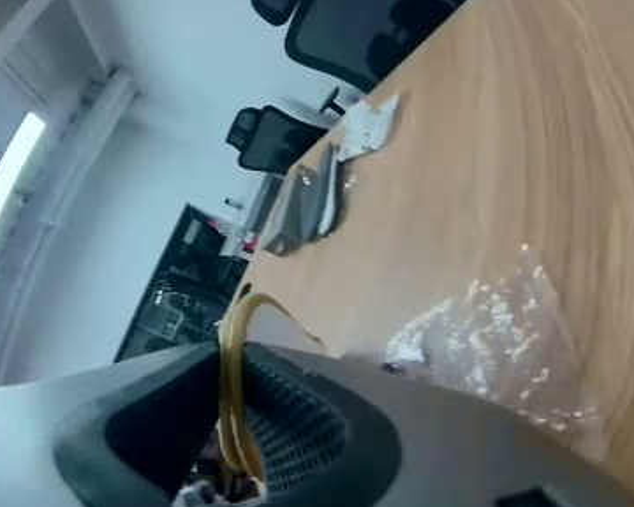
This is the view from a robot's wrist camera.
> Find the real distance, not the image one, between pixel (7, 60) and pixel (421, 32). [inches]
~104.6 inches
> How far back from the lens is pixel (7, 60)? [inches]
~30.3 inches
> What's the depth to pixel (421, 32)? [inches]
~25.6 inches
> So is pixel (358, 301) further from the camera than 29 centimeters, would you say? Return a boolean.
True
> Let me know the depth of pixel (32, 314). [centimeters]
~194.3 centimeters
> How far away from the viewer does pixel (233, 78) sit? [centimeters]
~171.1 centimeters
